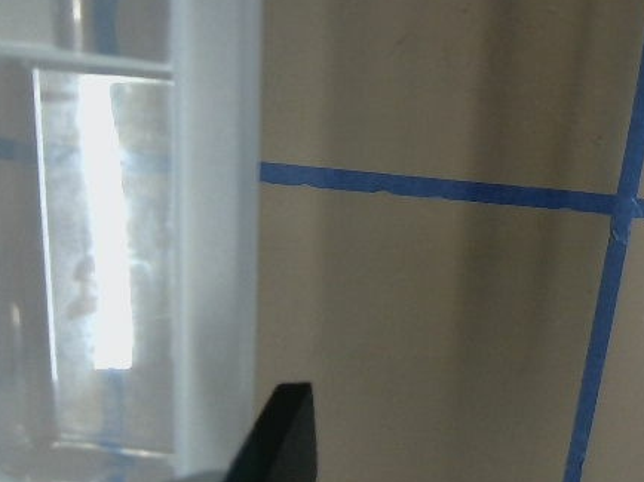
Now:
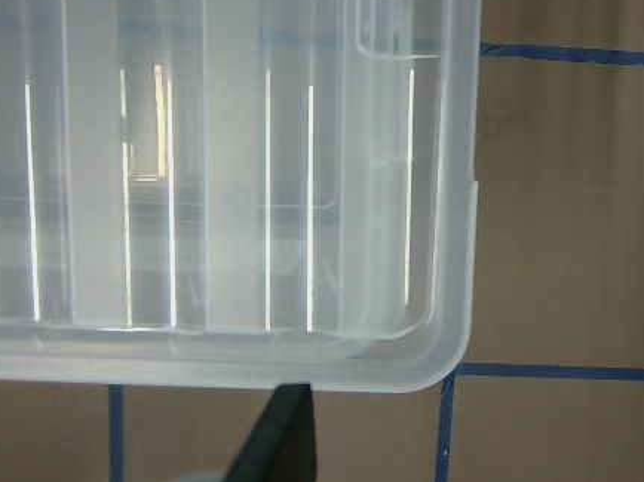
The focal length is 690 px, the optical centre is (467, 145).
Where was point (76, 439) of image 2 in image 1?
out of view
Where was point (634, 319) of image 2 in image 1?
out of view
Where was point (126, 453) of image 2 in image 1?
out of view
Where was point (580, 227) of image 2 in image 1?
hidden
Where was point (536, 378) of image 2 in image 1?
out of view
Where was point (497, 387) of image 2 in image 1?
out of view
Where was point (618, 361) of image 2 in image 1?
out of view
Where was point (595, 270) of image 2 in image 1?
[321, 467]
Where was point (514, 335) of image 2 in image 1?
out of view
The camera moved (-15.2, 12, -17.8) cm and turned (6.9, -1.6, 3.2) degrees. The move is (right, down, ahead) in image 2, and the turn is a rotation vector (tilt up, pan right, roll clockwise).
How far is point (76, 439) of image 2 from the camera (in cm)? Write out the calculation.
In image 1: out of view, so can't triangulate
Depth by eye ≈ 51.3 cm
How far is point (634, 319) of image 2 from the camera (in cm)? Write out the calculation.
In image 1: out of view, so can't triangulate
Depth by eye ≈ 52.4 cm
